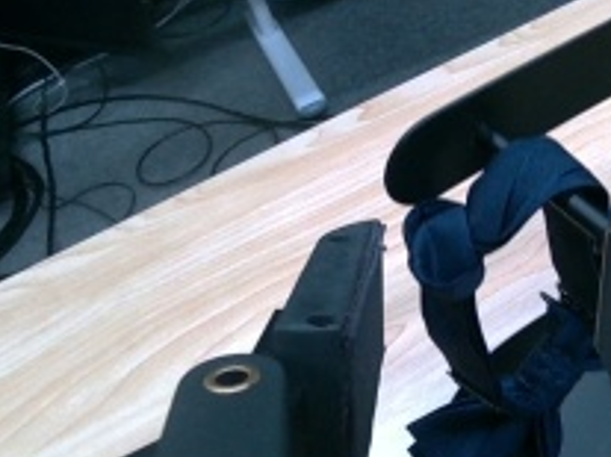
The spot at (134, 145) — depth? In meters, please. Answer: 1.517 m.
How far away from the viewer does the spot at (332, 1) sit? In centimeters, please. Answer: 168.5 cm.
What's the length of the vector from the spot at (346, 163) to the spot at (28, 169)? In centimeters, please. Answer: 129.2 cm.
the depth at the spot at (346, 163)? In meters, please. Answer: 0.417 m.
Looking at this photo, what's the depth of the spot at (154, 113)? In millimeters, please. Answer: 1571 mm.
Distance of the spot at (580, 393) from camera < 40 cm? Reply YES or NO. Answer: YES.
